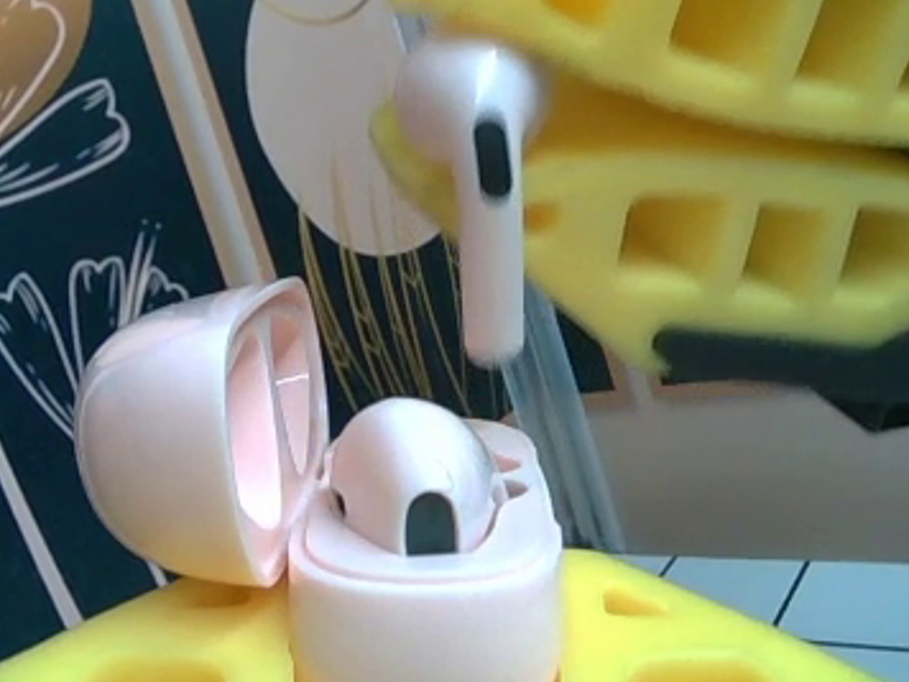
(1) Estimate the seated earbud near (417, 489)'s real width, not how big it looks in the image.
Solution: Best guess: 1.2 cm.
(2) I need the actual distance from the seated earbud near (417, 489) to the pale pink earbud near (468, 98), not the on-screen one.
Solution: My estimate is 3.7 cm.
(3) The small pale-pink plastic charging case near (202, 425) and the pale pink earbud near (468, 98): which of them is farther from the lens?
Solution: The pale pink earbud.
